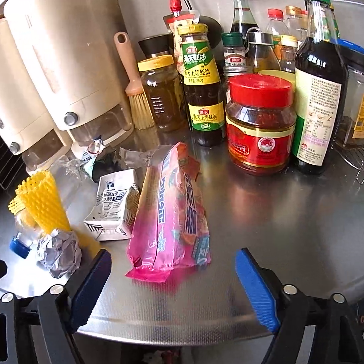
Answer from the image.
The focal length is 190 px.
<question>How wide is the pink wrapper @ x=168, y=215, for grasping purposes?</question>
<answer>7.4 cm</answer>
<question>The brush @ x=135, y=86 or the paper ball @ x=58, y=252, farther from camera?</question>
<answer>the brush</answer>
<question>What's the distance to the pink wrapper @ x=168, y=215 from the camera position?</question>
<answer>17.9 cm</answer>
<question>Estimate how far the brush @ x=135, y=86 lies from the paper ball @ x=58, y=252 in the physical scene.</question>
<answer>30.7 cm</answer>
